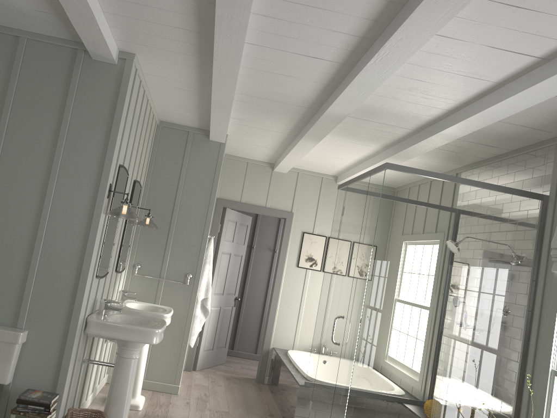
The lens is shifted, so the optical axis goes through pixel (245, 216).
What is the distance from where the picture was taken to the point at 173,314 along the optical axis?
5.03m

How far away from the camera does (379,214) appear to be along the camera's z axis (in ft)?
11.1

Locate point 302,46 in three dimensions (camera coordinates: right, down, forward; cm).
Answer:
(34, -98, 279)

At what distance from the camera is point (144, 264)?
16.5ft

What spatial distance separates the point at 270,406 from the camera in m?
5.17

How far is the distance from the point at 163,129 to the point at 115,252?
5.33 feet

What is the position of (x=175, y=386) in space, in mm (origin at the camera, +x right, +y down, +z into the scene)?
(-719, 1757, 4966)

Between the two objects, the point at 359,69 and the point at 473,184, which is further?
the point at 473,184

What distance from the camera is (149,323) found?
3.85 metres

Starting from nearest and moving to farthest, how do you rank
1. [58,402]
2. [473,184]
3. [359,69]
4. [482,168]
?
[359,69] → [58,402] → [473,184] → [482,168]

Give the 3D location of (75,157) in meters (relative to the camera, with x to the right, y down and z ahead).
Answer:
(-1.17, -0.41, 3.31)

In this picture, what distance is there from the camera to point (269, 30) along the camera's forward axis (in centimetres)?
267

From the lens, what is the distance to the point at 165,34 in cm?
297

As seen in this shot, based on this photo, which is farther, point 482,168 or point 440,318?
point 482,168

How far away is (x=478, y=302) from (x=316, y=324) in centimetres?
149

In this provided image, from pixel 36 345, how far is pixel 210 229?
10.3 ft

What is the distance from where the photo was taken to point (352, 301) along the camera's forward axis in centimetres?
356

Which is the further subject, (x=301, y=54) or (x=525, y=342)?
(x=525, y=342)

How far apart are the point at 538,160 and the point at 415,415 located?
82.4 inches

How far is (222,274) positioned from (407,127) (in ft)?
10.8

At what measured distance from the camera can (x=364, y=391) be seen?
328 centimetres

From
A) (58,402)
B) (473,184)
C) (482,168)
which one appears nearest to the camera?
(58,402)

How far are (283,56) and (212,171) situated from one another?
7.60 ft
